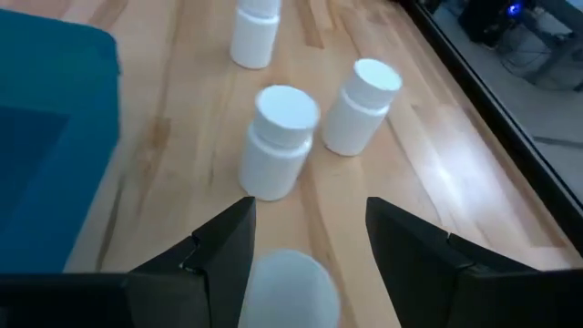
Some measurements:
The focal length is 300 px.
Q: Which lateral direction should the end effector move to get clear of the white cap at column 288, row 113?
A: Right.
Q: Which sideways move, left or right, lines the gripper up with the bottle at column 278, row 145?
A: Left.
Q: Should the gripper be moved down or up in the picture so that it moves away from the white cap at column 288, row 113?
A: Down.
